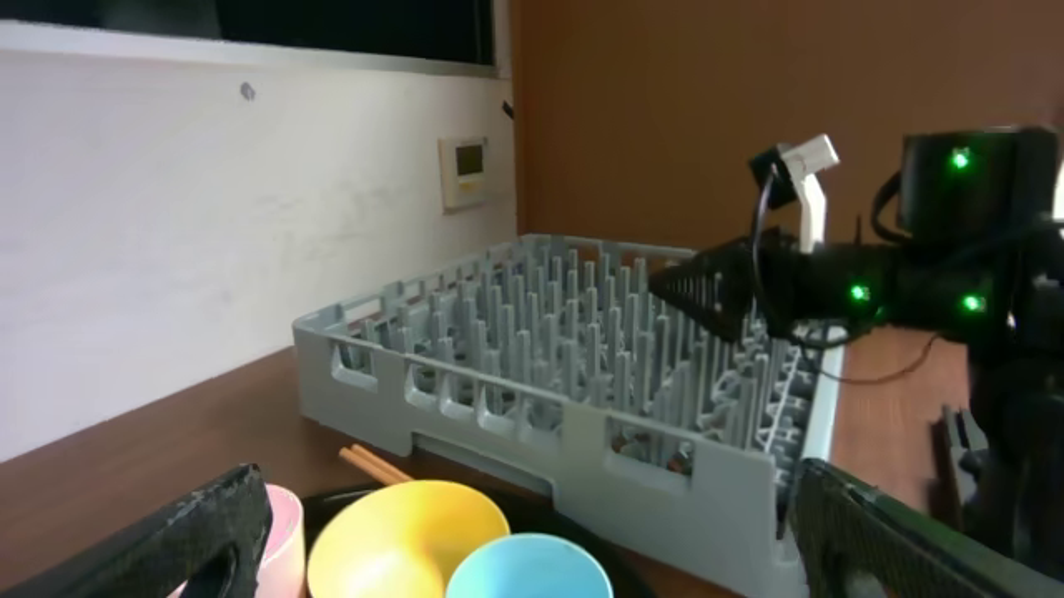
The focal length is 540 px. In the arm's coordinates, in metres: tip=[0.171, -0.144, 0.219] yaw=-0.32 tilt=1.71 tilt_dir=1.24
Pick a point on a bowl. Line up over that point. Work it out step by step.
Bowl: at (408, 540)
Going straight down, the gripper lands: below the image
Error right in the image ~ -0.089 m
Error up in the image ~ 0.220 m
Image right, in the arm's axes = (cos(yaw), sin(yaw)) = (cos(-0.32), sin(-0.32)) = (0.949, -0.315)
Image up, in the arm's axes = (-sin(yaw), cos(yaw)) = (0.315, 0.949)
Move = error right * image right + error up * image up = -0.089 * (0.949, -0.315) + 0.220 * (0.315, 0.949) = (-0.015, 0.237) m
Goal = tip + move = (0.171, -0.144) + (-0.015, 0.237) = (0.156, 0.093) m
Distance to move = sqrt((-0.015)**2 + 0.237**2) = 0.237 m
Lined up already (within 0.02 m)? 0.237 >= 0.02, so no
